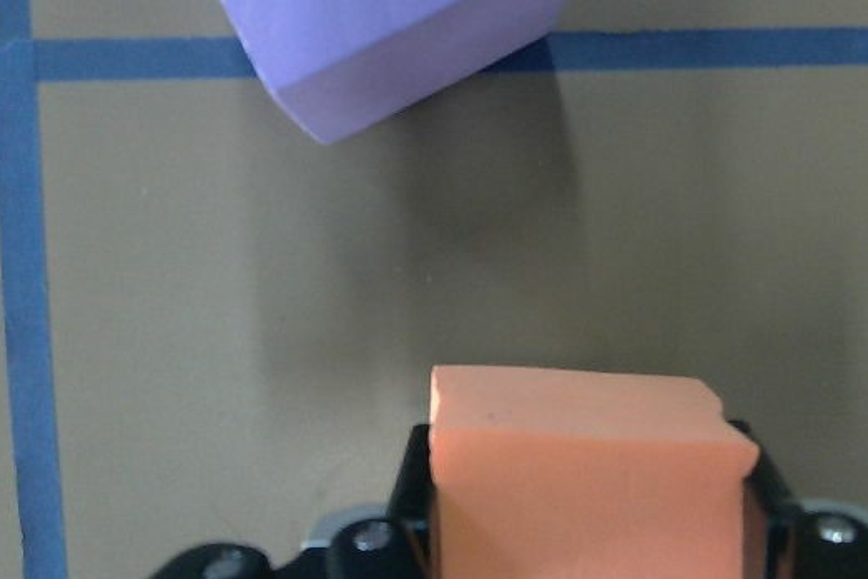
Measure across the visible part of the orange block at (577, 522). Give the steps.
Actual size ≈ 5.1 cm
Edges: (436, 522), (740, 522)
Size in the image = 740 - 436 = 304 px
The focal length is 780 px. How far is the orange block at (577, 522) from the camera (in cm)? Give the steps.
Distance = focal length * actual size / size in the image = 780 * 5.1 / 304 = 13.1 cm
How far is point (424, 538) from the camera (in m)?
0.122
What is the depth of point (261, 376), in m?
0.189
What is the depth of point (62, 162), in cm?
18.2
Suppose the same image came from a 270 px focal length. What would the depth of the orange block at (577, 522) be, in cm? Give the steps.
Distance = focal length * actual size / size in the image = 270 * 5.1 / 304 = 4.5 cm
